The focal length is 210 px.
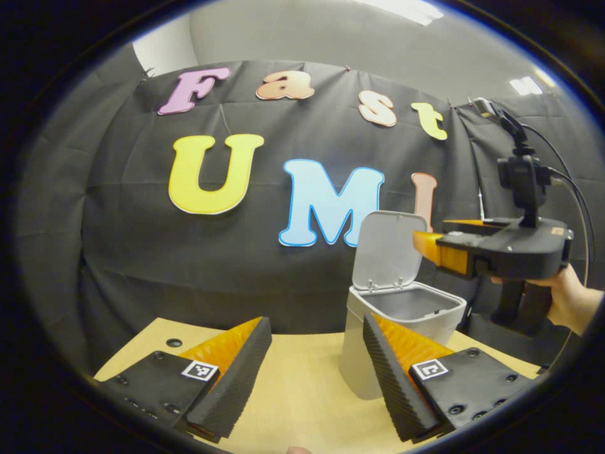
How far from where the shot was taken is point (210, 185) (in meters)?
0.627

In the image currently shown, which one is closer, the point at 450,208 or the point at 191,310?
the point at 191,310

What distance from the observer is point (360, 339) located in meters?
0.348

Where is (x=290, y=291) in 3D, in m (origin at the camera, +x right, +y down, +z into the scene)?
(-0.043, 0.257, 0.674)

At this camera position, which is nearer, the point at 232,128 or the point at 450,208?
the point at 232,128

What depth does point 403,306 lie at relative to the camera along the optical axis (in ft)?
1.469

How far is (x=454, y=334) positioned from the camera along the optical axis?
1.748 feet

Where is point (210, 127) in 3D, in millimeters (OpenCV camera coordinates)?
(-352, -427, 620)

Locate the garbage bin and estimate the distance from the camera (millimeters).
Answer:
[362,354], 325 millimeters

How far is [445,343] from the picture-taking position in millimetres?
271

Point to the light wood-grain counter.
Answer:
[303,391]

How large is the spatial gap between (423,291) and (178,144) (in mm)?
956

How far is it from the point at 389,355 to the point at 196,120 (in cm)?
89.7

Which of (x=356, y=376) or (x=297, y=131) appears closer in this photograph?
(x=356, y=376)

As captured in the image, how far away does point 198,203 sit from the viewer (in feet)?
2.011

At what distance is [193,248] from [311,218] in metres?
0.422

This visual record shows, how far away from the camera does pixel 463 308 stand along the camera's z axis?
0.272 metres

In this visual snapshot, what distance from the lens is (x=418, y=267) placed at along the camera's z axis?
476 millimetres

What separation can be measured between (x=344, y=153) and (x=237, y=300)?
0.719 metres
